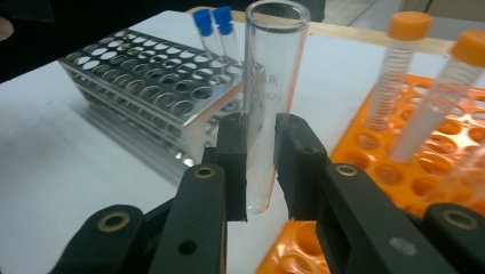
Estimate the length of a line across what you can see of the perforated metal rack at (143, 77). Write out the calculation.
Actual size ≈ 10.9 cm
Opposite edges: (125, 122), (176, 43)
Size in pixels = √((176 − 125)² + (122 − 43)²) = 94 px
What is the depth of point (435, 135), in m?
0.184
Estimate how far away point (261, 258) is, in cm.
18.4
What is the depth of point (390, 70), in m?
0.163
